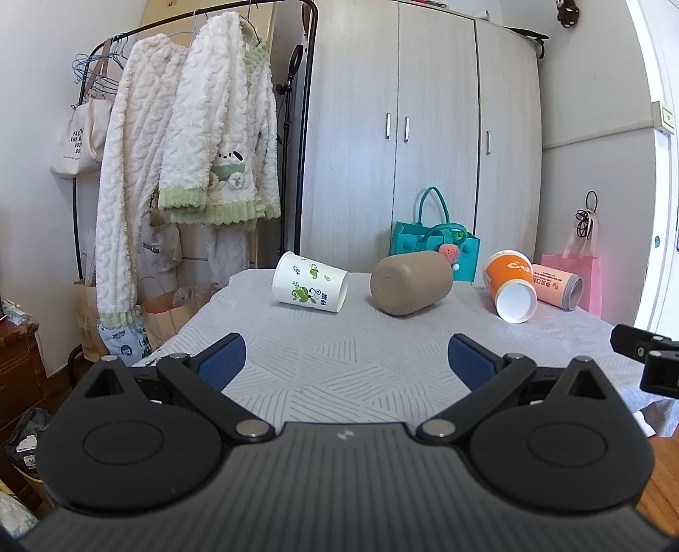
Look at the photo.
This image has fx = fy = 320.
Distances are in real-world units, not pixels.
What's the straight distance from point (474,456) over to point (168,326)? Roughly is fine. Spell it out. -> one thousand thirty-eight millimetres
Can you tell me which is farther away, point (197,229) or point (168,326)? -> point (197,229)
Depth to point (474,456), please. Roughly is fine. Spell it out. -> forty-six millimetres
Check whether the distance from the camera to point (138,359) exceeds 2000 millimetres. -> no
